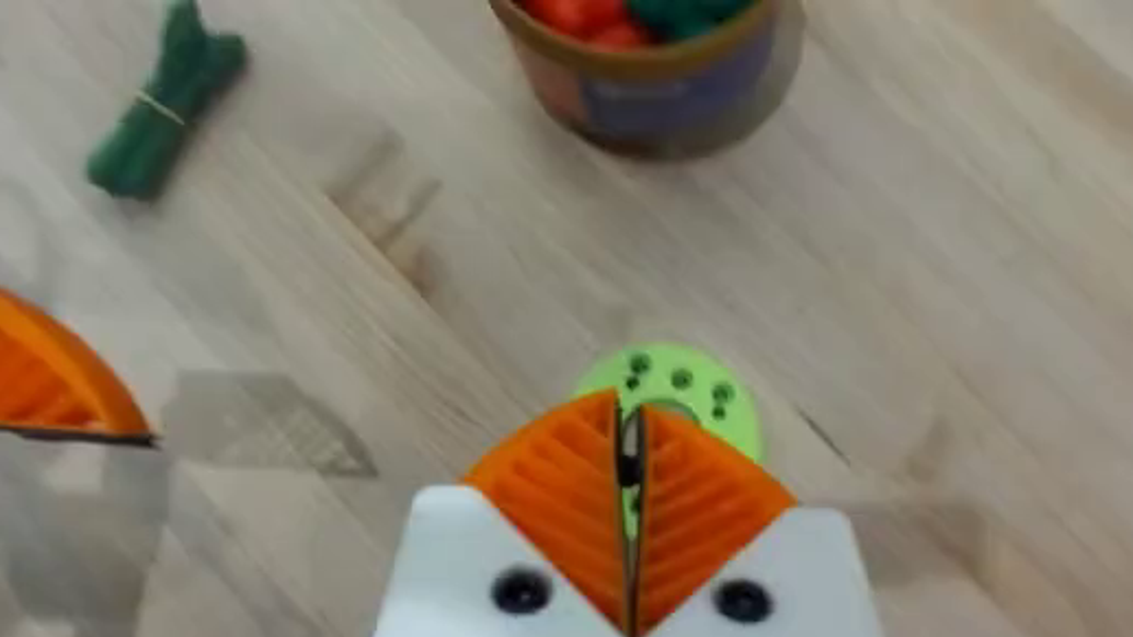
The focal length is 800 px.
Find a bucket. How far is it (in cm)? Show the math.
Location: (636, 97)
Edges: (527, 73), (763, 73)
Span in pixels = 763 - 527 = 236 px
Real span ≈ 10.6 cm
Depth = focal length · real span / span in pixels = 800 · 10.6 / 236 = 35.9 cm
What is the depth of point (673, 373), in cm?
35.9
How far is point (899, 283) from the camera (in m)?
0.382
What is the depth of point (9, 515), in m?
0.376
